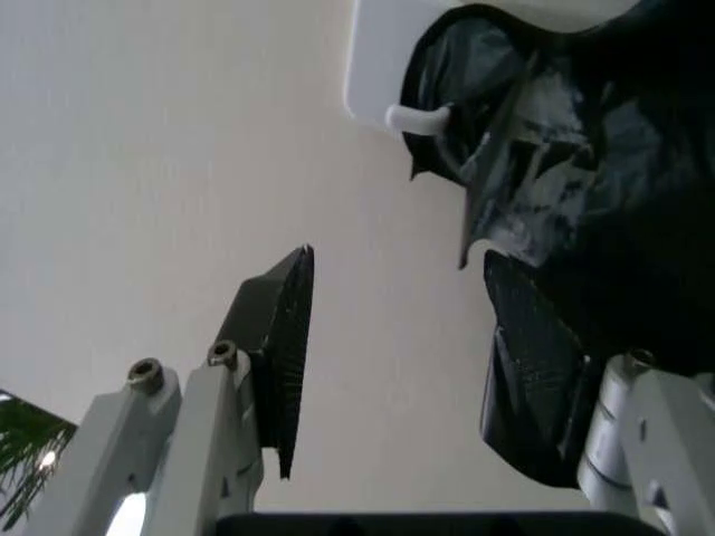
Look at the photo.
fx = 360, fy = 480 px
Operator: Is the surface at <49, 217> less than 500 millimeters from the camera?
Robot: Yes
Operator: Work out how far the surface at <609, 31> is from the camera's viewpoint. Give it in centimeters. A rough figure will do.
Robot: Approximately 12 centimeters
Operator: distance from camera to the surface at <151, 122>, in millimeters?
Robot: Approximately 211 millimeters
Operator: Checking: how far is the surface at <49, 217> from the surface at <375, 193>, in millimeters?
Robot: Approximately 272 millimeters
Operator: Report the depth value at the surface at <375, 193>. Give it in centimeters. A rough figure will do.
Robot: Approximately 20 centimeters
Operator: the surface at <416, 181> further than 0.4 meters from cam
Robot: No
